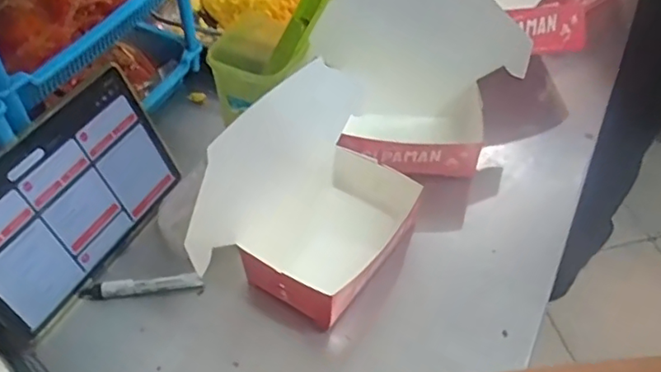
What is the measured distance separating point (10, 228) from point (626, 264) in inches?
60.92

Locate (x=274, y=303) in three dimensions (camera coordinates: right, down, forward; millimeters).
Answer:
(-58, 121, 603)

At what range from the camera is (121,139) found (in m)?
0.633

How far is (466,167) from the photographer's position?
692 mm

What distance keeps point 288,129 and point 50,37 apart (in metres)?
0.286

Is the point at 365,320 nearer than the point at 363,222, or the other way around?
the point at 365,320

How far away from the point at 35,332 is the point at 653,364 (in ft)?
1.754

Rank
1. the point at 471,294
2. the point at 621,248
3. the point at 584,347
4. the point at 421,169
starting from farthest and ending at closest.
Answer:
the point at 621,248 > the point at 584,347 > the point at 421,169 > the point at 471,294

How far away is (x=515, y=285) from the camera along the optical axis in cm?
63.9

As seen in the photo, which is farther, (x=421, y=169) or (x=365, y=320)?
(x=421, y=169)

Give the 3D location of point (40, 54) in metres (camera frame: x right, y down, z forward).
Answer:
(-0.313, -0.142, 0.620)

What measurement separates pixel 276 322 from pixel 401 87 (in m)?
0.346

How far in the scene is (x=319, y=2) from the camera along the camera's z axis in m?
0.642

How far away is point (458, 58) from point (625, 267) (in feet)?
3.756

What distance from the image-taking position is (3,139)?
533 mm

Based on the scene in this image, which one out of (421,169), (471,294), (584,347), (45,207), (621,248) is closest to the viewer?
(45,207)

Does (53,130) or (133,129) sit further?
(133,129)

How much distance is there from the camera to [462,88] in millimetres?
754

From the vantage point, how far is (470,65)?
72.6cm

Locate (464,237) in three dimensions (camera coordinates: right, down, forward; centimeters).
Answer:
(14.8, 5.7, 65.6)

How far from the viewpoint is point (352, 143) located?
0.672m

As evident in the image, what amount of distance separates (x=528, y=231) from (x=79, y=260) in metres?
0.495

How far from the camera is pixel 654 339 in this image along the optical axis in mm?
1443
